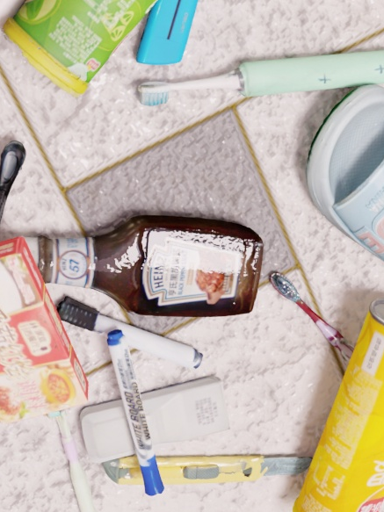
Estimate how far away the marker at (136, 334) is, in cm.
66.1
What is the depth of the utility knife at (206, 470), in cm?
71.9
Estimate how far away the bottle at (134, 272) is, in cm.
63.1
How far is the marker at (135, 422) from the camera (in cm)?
65.8
